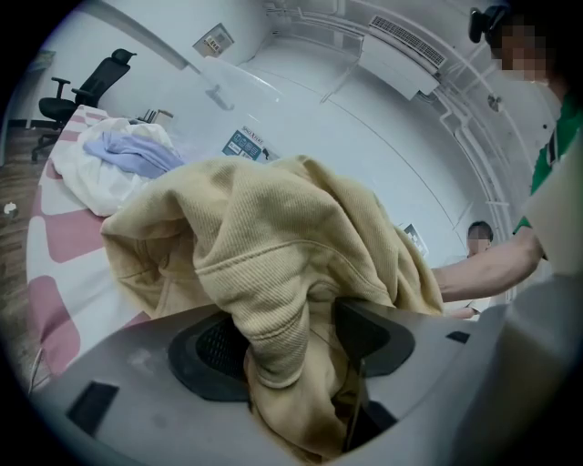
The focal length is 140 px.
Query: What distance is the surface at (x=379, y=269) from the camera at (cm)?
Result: around 8.5cm
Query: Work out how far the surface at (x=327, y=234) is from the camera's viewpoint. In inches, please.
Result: around 3.3in
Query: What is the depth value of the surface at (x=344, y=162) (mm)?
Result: around 1514mm
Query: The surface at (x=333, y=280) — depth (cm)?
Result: around 8.7cm
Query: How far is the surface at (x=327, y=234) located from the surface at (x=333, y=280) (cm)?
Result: around 3.2cm
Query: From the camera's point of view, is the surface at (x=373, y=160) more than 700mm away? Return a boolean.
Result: true
